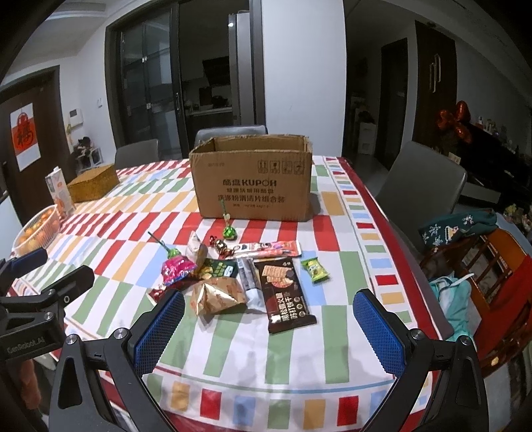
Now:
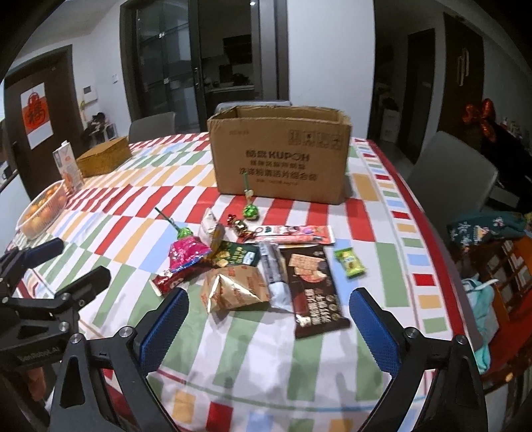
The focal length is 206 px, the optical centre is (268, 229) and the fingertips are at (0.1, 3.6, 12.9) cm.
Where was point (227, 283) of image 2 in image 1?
[210, 290]
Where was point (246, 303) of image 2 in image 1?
[227, 306]
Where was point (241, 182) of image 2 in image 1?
[220, 207]
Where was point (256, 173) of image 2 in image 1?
[232, 199]
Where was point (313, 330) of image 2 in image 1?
[283, 326]
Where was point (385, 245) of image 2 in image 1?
[349, 253]
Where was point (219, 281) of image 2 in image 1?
[204, 289]
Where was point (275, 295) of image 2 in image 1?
[250, 299]
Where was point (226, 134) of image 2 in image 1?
[205, 166]
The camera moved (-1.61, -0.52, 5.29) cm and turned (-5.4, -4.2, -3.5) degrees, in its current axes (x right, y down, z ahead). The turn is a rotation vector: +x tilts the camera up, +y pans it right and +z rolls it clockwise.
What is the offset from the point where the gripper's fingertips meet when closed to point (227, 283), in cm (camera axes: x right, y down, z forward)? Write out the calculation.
Match in image 1: (210, 290)
Lens distortion: too large to triangulate
Estimated depth ≈ 19.9 cm
Right of the camera ≈ -4.2 cm
Down from the camera ≈ 5.5 cm
Offset = (right, down, depth) − fingertips = (-4.2, 5.5, 19.9) − (0.1, 3.6, 12.9) = (-4.3, 1.9, 7.0) cm
If I closed now, would that point be between the fingertips? no
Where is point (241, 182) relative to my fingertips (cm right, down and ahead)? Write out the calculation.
Match in image 1: (220, 207)
Lens distortion: small
Corrected for the turn = (220, 207) rotated by (5.4, 4.2, 3.5) degrees = (237, 185)
Parallax in x = 237 − 241 = -4 px, too small to triangulate
Estimated depth ≈ 36.0 cm
Right of the camera ≈ -4.8 cm
Down from the camera ≈ -8.4 cm
Offset = (right, down, depth) − fingertips = (-4.8, -8.4, 36.0) − (0.1, 3.6, 12.9) = (-4.9, -12.0, 23.1) cm
If I closed now, would that point be between the fingertips? no
